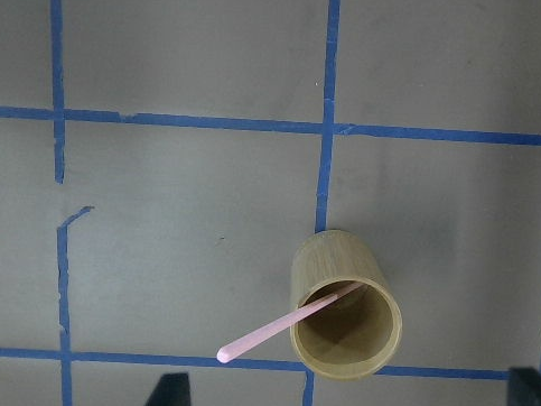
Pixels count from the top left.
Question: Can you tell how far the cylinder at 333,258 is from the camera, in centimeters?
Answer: 41

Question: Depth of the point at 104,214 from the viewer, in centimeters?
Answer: 51

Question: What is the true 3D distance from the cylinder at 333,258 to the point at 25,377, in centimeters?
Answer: 35

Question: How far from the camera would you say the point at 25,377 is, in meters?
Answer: 0.55

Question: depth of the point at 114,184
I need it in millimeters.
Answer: 500

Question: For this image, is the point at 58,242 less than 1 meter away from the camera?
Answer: Yep

